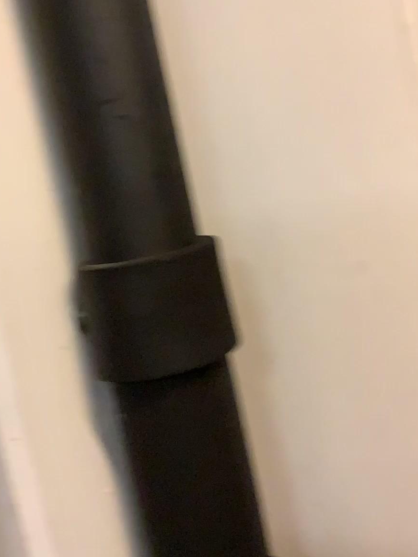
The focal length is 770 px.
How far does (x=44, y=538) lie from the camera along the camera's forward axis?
95 centimetres

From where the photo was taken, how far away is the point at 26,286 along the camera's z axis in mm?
949

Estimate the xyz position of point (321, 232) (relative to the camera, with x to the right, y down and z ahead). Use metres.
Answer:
(0.16, -0.07, 1.13)

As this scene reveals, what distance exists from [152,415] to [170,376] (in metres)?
0.06

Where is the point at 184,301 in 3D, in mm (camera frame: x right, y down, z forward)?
(-30, 27, 938)

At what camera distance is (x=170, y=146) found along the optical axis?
951 mm

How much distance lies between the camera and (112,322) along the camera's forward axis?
0.94 m

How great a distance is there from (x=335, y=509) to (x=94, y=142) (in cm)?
72

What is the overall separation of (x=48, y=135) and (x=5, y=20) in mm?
157

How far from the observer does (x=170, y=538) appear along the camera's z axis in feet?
3.31

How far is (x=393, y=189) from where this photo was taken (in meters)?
1.06

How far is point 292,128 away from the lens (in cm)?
110

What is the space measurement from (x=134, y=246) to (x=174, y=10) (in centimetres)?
41

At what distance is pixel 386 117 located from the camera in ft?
3.40

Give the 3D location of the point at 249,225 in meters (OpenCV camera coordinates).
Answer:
(0.06, -0.08, 1.18)

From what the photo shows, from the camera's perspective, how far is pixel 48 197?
1005 mm

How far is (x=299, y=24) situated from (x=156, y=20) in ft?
0.77
